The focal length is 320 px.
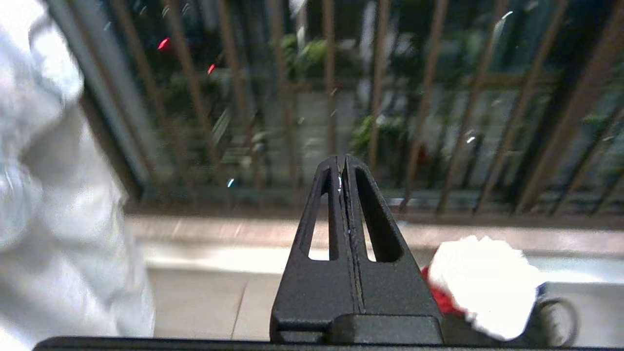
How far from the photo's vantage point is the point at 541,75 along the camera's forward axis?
78.2cm

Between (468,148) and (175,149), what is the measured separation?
93.2 cm

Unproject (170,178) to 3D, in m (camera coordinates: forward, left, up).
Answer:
(1.176, 0.526, 0.004)

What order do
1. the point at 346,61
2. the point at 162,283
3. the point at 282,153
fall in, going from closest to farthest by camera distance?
the point at 346,61 → the point at 282,153 → the point at 162,283

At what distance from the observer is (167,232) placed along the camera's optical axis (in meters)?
1.205

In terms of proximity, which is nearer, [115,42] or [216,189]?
[115,42]

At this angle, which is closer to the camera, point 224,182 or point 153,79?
point 153,79

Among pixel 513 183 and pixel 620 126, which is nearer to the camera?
pixel 620 126

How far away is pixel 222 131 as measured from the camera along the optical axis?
983 millimetres

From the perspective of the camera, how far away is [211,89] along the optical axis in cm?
88.9

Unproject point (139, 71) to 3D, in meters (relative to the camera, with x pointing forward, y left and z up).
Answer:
(0.874, 0.477, 0.299)

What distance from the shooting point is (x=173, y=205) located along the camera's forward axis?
1.233 metres

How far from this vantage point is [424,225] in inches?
44.24

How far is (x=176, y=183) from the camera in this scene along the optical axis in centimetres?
118.5

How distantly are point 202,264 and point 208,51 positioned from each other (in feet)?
2.906

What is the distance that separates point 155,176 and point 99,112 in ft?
0.923

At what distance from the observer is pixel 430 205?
1.099m

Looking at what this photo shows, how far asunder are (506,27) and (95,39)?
1.018 meters

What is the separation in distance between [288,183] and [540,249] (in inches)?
34.45

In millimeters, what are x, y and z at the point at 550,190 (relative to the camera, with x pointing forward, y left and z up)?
(1034, -787, -37)

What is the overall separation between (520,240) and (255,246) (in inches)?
37.95

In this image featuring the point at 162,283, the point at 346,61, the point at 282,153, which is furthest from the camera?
the point at 162,283

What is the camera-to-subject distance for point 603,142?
2.849 ft
